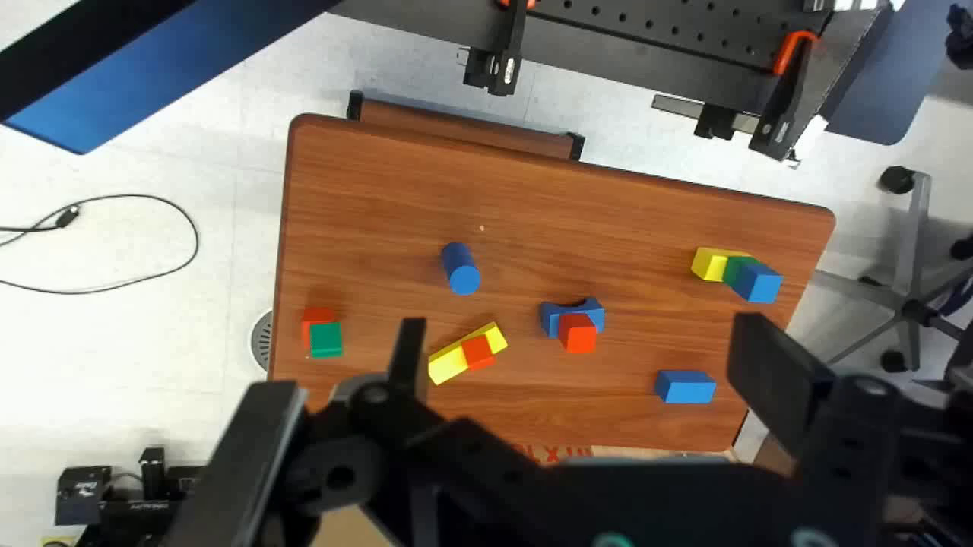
**In the real world, how wide is the orange block near (x=575, y=329) (inches)?**
approximately 1.5 inches

**What's nearer the camera in this picture, the green block near (x=325, y=331) or the blue block near (x=684, y=386)?**
the green block

**How far does the orange block near (x=575, y=329) lie from the point of view of this shot (inches)?**
approximately 21.7 inches

